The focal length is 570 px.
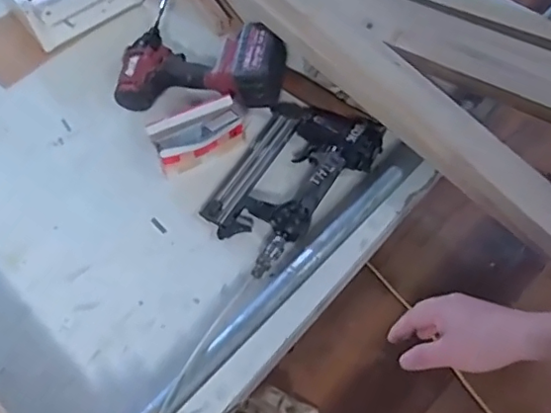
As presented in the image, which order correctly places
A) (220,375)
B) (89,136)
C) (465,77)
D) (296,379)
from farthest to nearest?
(296,379) → (89,136) → (465,77) → (220,375)

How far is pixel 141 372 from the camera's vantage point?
0.69m

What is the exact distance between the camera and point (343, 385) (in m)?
1.38

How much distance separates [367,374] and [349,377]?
0.04 meters

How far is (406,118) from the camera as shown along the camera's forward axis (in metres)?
0.70

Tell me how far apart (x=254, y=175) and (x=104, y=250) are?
0.22 meters

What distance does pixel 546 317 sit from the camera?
0.51 meters

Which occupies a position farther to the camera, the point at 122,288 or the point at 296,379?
the point at 296,379

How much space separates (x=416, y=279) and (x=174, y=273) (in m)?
0.97

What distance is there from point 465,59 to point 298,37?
23.5 centimetres

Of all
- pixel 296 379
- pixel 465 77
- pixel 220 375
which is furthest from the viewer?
pixel 296 379

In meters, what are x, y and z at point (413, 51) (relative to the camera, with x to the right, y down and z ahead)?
(0.195, -0.220, 0.786)

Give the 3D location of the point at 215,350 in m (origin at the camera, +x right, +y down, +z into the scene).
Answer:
(-0.065, 0.153, 0.644)

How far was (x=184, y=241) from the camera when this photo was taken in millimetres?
765

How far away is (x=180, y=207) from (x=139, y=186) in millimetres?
73

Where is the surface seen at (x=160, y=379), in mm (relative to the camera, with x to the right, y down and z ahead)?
(-132, 195, 686)

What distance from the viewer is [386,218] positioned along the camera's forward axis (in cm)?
76.4

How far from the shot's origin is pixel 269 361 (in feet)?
2.29

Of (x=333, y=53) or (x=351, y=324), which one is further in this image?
(x=351, y=324)

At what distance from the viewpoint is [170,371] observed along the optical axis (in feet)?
2.26

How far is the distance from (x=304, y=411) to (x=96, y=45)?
89.8 cm

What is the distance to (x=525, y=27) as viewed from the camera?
31.96 inches

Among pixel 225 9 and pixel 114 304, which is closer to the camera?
pixel 114 304
